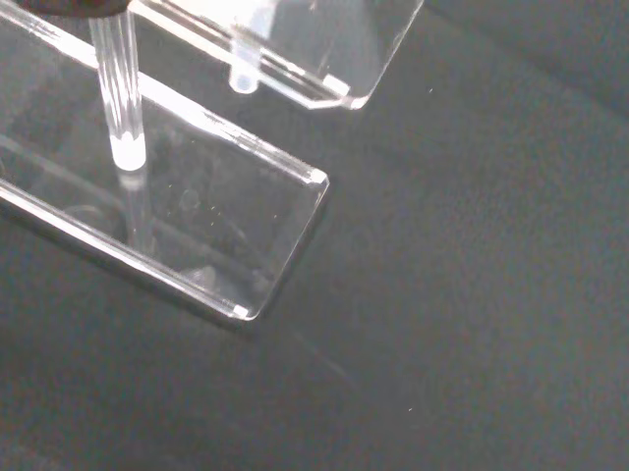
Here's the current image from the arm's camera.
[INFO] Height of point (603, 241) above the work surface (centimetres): 0
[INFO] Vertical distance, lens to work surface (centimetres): 30
